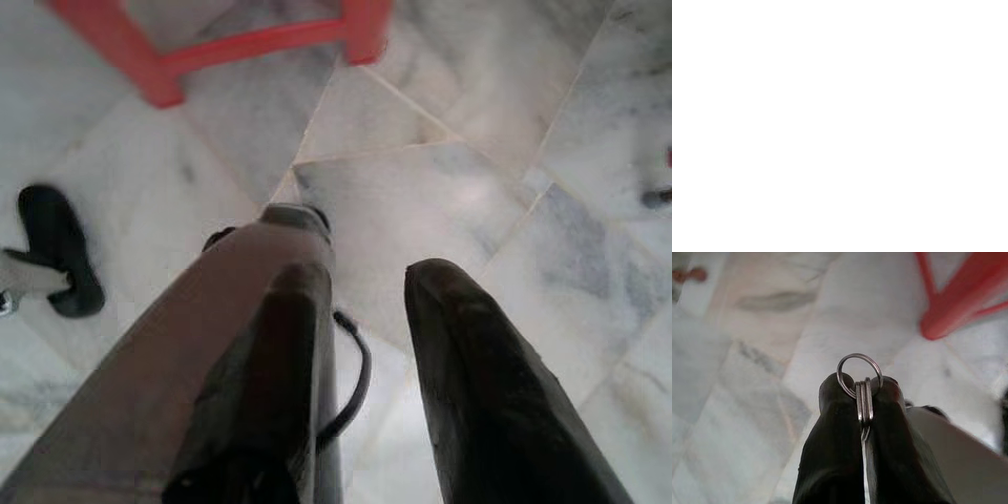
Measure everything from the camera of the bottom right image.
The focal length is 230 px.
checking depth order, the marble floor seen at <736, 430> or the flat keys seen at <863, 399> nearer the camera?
flat keys

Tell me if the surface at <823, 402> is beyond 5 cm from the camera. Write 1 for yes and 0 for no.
1

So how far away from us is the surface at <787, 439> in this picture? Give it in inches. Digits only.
25.4

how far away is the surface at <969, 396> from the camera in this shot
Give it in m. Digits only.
0.567

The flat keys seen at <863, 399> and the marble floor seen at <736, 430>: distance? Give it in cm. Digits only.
68.9

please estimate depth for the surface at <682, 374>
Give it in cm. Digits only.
74.9

